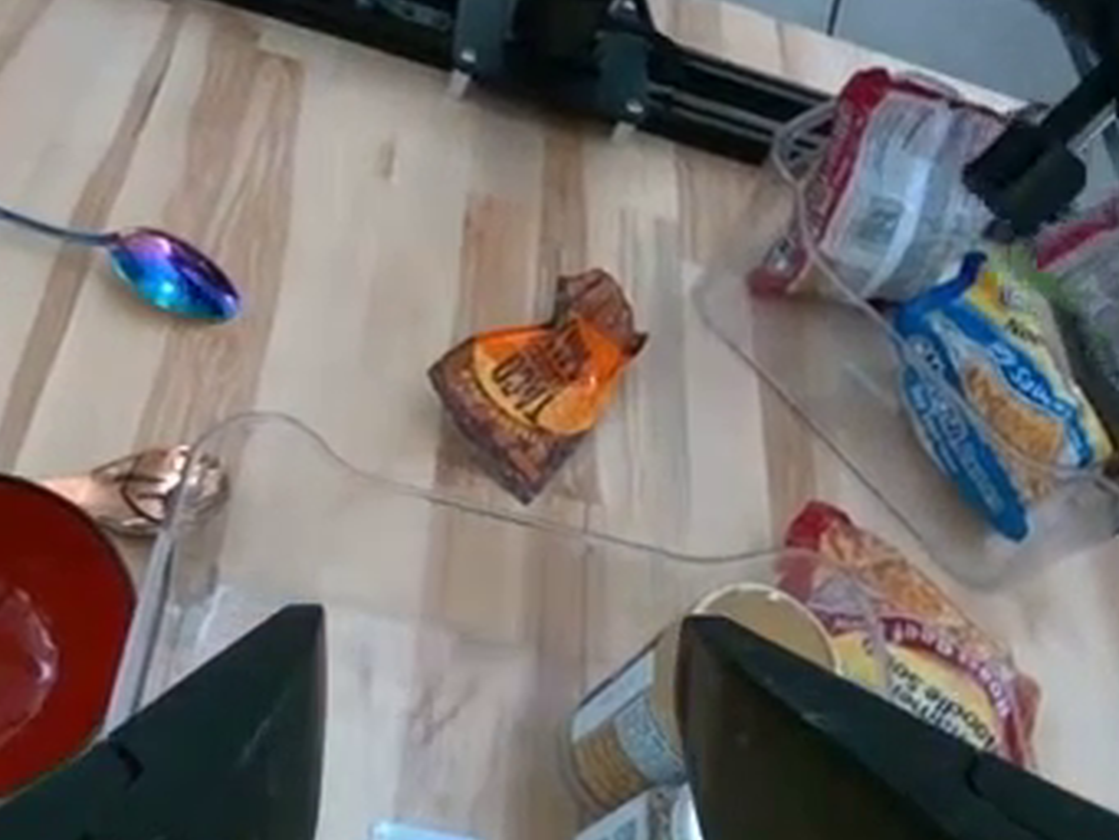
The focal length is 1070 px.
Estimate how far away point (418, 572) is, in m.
0.469
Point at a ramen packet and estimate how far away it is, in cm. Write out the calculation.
Location: (1002, 415)
Edges: (923, 293), (1062, 479)
Size in pixels = √((1062 - 923)² + (479 - 293)²) = 232 px
True size ≈ 12.6 cm
Distance = focal length · true size / size in pixels = 1070 · 12.6 / 232 = 58.1 cm
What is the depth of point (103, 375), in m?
0.476
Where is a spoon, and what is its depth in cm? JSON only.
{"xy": [168, 273], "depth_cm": 49.3}
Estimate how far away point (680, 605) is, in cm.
49.8
